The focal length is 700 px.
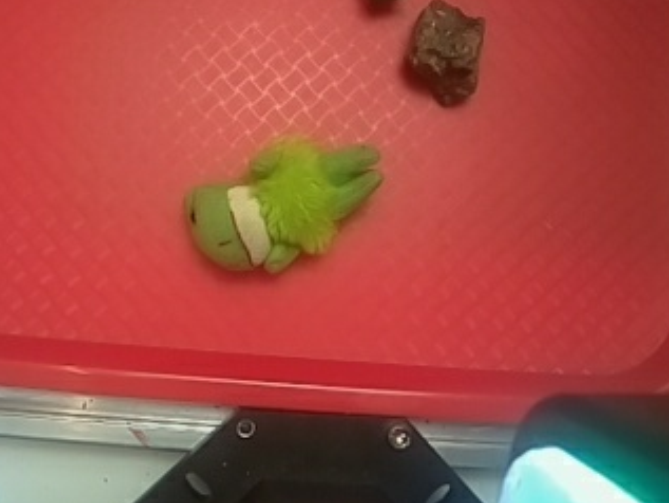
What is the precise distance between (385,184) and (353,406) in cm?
9.3

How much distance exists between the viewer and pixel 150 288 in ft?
0.948

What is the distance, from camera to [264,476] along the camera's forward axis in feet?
0.911

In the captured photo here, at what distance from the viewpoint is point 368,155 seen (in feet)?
0.924

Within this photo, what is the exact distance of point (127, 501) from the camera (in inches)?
11.41

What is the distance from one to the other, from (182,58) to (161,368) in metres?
0.132

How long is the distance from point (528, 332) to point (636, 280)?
0.054 m

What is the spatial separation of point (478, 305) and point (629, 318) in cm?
6.9

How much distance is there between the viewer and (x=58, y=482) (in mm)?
286

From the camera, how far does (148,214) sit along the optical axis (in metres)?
0.289

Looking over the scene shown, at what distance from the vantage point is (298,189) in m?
0.274

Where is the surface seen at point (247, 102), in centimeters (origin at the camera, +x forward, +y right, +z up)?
(29.6, -3.6, 6.4)

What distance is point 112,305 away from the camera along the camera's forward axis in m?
0.287

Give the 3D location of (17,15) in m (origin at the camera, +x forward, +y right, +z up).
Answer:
(0.281, -0.136, 0.102)

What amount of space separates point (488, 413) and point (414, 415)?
30mm

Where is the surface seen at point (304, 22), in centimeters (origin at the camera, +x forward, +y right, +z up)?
(30.0, -1.2, 10.0)

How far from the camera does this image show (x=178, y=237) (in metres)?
0.291

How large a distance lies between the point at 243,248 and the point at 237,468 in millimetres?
87
